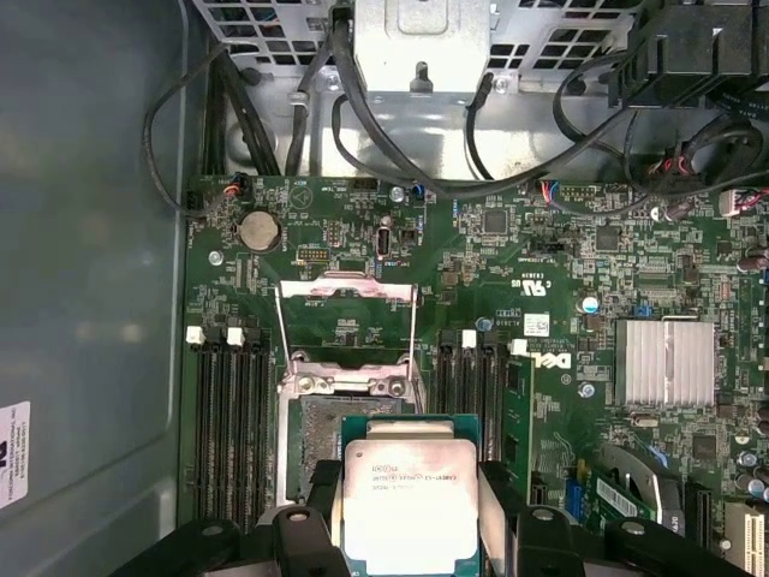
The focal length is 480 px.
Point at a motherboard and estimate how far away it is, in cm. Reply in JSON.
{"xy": [598, 341], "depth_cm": 24.4}
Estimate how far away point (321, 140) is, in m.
0.266
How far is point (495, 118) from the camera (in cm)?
26.2
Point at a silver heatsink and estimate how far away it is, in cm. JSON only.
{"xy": [666, 357], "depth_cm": 23.4}
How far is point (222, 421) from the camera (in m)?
0.246
